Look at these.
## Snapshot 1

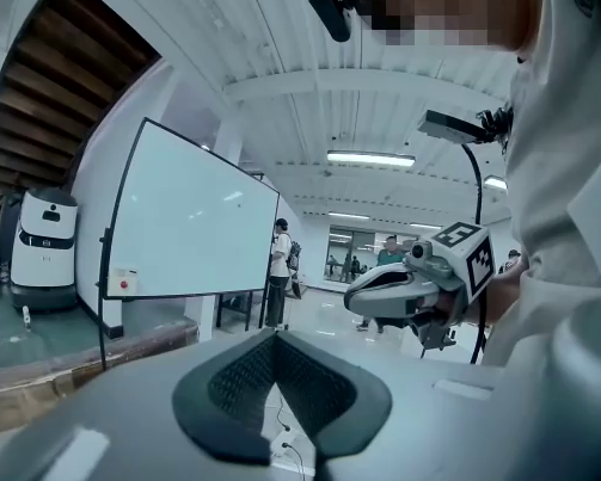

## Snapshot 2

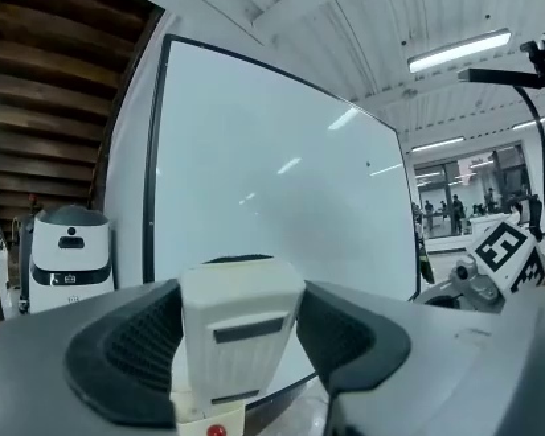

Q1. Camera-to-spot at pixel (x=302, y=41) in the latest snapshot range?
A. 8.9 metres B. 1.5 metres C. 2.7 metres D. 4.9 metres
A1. B. 1.5 metres

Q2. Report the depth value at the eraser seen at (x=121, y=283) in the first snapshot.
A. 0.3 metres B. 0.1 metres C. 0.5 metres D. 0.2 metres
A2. C. 0.5 metres

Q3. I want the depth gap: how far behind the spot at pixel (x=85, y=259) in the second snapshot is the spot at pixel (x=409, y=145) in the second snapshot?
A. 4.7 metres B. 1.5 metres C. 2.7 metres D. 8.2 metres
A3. C. 2.7 metres

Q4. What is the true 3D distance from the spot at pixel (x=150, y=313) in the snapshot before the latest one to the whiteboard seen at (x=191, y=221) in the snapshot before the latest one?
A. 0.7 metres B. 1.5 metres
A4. B. 1.5 metres

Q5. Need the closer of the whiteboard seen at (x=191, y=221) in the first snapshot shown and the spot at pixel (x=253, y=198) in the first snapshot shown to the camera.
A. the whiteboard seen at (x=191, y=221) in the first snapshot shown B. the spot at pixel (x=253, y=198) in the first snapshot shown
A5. A. the whiteboard seen at (x=191, y=221) in the first snapshot shown

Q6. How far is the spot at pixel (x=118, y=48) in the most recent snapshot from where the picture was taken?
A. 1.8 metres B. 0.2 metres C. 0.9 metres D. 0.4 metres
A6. C. 0.9 metres

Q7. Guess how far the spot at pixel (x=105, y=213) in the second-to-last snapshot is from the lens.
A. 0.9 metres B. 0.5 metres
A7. A. 0.9 metres

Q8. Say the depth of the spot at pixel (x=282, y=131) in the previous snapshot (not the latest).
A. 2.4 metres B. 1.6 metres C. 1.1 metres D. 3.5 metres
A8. A. 2.4 metres

